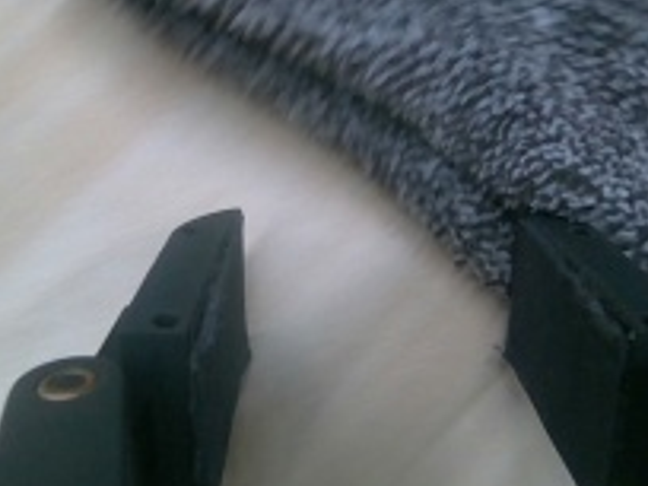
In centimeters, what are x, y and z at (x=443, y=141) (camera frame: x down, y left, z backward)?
(-1.4, -1.7, -9.6)

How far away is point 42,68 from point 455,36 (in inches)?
2.92

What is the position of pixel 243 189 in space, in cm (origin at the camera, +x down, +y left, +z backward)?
(-0.8, 1.2, -10.2)

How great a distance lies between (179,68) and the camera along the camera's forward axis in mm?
110

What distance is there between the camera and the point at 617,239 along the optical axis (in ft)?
0.300

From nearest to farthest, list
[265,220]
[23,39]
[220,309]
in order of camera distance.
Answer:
1. [220,309]
2. [265,220]
3. [23,39]

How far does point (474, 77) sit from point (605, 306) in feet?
0.132

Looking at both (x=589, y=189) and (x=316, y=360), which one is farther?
(x=316, y=360)

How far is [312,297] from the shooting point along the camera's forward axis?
0.378 feet

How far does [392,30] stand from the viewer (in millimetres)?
100

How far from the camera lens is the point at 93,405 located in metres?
0.063

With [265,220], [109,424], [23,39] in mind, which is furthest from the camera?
[23,39]

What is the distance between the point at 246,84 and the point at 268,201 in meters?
0.020

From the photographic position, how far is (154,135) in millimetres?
112

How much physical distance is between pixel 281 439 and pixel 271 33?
0.204ft

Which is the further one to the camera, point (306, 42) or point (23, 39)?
point (23, 39)

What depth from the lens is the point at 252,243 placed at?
0.352 ft

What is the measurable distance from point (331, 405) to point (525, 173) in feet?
0.156

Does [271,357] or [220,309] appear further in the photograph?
[271,357]

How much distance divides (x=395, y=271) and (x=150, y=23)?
0.058 meters

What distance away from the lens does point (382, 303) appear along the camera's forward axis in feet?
0.377

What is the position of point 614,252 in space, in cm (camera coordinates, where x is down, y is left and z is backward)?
(0.1, -3.5, -8.3)

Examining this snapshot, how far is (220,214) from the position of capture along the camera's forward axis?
97 mm
